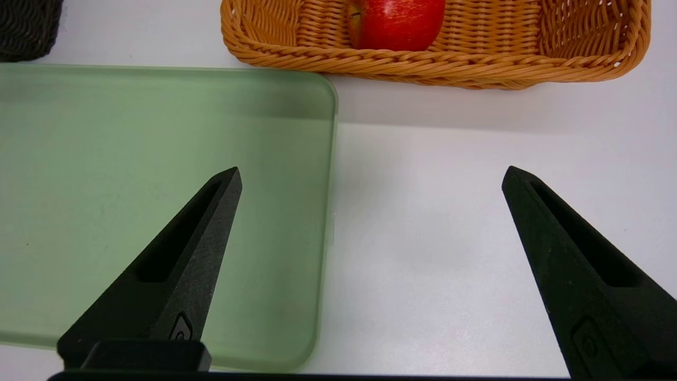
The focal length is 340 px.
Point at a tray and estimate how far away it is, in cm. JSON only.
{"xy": [120, 135], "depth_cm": 33.9}
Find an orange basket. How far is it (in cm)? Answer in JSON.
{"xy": [513, 44], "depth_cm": 31.1}
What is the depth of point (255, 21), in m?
0.275
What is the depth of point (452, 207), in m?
0.303
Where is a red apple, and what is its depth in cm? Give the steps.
Position in the image: (391, 24)
Opposite edges: (348, 25), (441, 25)
Size in the image = 441 - 348 = 93 px
Actual size ~ 7.3 cm
Distance = focal length * actual size / size in the image = 340 * 7.3 / 93 = 26.7 cm
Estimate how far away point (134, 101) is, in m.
0.344
